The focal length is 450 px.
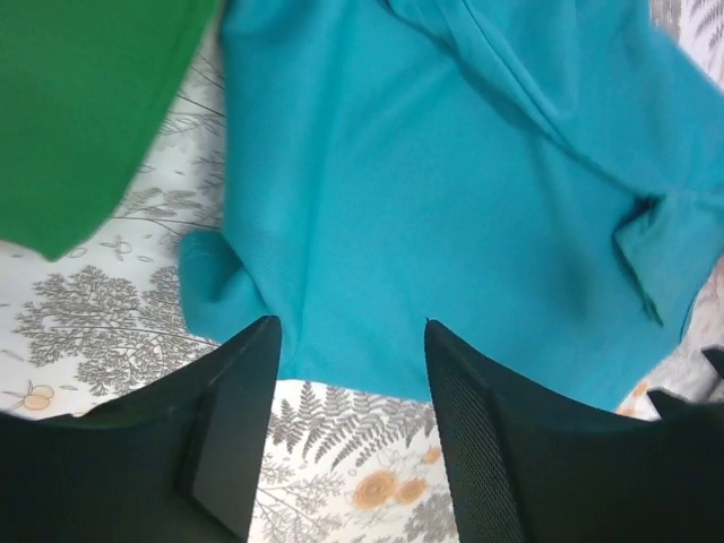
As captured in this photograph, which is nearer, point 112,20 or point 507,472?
point 507,472

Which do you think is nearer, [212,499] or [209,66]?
[212,499]

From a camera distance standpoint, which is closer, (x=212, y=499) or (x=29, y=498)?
(x=29, y=498)

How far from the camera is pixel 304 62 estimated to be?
198 millimetres

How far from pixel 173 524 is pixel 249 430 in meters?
0.04

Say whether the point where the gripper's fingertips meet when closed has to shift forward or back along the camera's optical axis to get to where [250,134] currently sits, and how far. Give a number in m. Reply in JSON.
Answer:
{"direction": "forward", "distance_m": 0.047}

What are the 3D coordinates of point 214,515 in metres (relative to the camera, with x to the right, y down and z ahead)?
(-0.027, 0.046, 0.085)

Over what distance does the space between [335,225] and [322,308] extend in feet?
0.17

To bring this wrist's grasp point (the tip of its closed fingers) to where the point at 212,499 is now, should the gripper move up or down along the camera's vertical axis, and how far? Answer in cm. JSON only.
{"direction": "down", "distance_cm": 2.5}

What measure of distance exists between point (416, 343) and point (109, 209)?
0.21m

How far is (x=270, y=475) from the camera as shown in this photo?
1.018ft

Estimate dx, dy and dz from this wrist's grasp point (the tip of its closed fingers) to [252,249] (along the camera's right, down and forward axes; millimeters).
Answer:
(-43, -30, 46)

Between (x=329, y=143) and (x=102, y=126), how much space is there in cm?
10.5

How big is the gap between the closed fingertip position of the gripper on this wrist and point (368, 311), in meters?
0.14

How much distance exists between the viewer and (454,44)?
23.4 centimetres

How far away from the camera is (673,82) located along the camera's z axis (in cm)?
31.5

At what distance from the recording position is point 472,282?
317 millimetres

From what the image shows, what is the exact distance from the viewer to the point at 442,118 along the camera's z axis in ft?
0.84

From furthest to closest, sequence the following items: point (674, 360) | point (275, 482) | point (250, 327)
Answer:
point (674, 360) → point (275, 482) → point (250, 327)

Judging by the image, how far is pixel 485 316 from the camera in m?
0.34

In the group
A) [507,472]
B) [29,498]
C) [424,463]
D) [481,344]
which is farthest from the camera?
[424,463]

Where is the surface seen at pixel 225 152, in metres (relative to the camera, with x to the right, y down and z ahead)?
(-0.058, -0.056, 0.201)

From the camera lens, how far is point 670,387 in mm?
529

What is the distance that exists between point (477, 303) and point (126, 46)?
0.26m

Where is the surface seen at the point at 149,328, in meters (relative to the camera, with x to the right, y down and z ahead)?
(-0.108, 0.028, 0.234)

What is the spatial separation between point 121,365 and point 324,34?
19.5 centimetres

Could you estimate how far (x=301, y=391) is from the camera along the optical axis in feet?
0.96
